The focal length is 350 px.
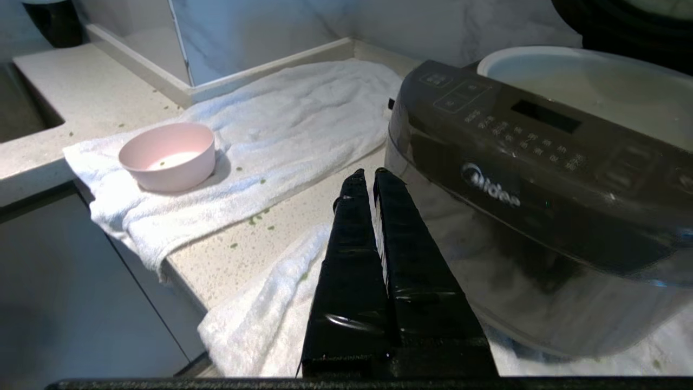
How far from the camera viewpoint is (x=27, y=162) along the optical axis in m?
0.49

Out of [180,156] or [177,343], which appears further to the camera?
[177,343]

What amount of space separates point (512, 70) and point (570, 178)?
268 millimetres

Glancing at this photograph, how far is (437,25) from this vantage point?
66.7cm

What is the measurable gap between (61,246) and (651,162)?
751 mm

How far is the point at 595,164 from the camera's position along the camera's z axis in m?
0.19

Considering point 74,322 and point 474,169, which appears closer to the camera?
point 474,169

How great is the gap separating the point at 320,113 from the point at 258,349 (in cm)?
42.4

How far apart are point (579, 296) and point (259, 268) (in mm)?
286

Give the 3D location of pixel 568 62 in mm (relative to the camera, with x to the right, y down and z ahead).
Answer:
(265, -160, 411)

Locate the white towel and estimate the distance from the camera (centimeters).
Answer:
(302, 119), 59.7 centimeters

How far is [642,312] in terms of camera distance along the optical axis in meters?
0.20

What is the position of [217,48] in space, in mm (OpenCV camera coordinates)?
(-218, -251, 590)

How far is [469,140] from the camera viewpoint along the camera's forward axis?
21.7 centimetres

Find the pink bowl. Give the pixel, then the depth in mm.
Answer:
(167, 156), 498 mm

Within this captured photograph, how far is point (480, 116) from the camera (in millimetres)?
229

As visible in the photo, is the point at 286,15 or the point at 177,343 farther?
the point at 177,343

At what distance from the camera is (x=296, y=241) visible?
38.1 centimetres

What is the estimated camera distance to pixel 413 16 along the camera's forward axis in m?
0.69

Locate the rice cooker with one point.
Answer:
[530,184]
